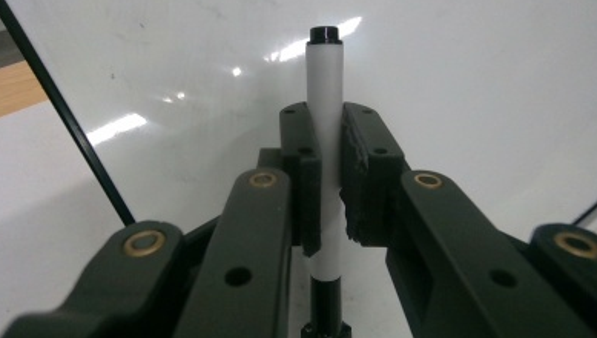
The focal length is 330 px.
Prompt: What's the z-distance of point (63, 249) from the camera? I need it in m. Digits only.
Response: 0.198

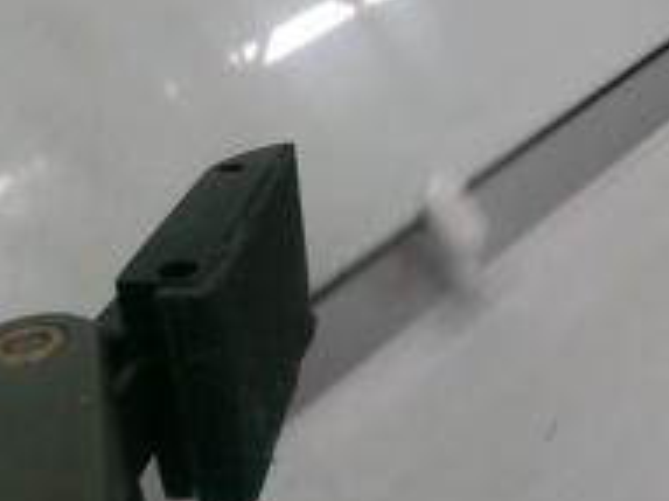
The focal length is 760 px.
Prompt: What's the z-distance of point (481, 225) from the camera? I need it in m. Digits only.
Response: 0.206

